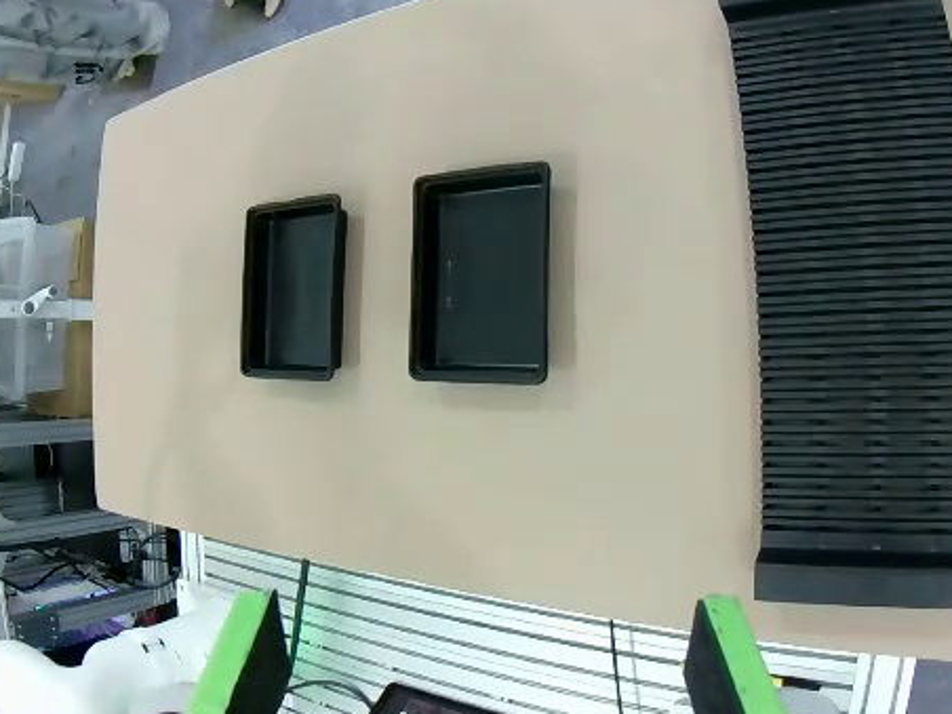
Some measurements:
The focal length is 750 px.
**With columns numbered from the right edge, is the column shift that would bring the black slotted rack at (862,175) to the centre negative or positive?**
positive

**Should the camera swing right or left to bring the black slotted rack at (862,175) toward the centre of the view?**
right

